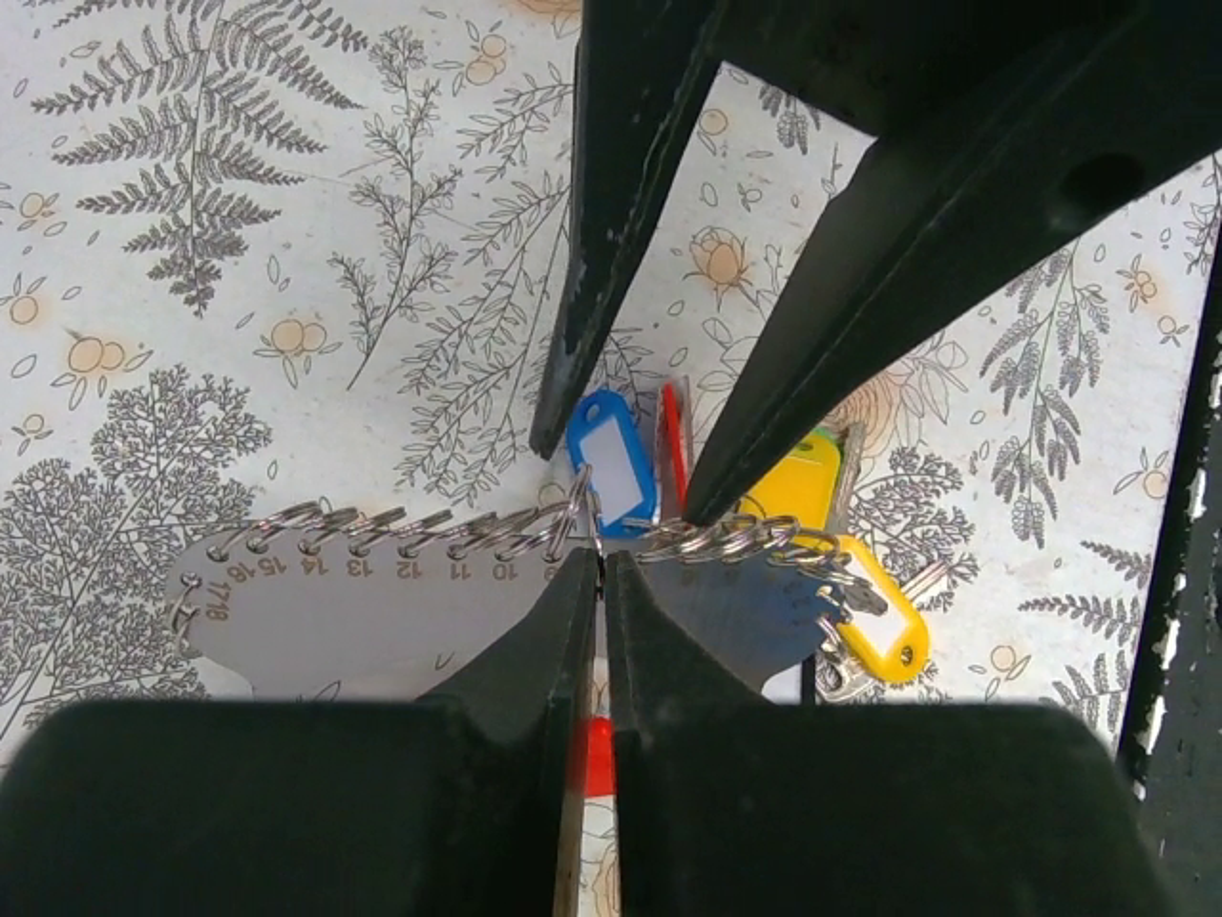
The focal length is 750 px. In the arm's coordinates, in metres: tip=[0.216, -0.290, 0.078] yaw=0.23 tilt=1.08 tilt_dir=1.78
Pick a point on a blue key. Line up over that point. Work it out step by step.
Blue key: pixel (615, 461)
Where the gripper would land: (592, 580)
Error right in the picture ≈ 0.006 m
Error up in the picture ≈ 0.031 m
Picture right, in the arm's axes = (cos(yaw), sin(yaw)) = (cos(0.23), sin(0.23)) = (0.974, 0.228)
Picture up, in the arm's axes = (-sin(yaw), cos(yaw)) = (-0.228, 0.974)
Move = error right × picture right + error up × picture up = 0.006 × (0.974, 0.228) + 0.031 × (-0.228, 0.974) = (-0.001, 0.032) m
Goal = tip + move = (0.216, -0.290) + (-0.001, 0.032) = (0.215, -0.258) m
Length of the move = √((-0.001)² + 0.032²) = 0.032 m
Lined up before moving (within 0.02 m)? 0.032 ≥ 0.02, so no
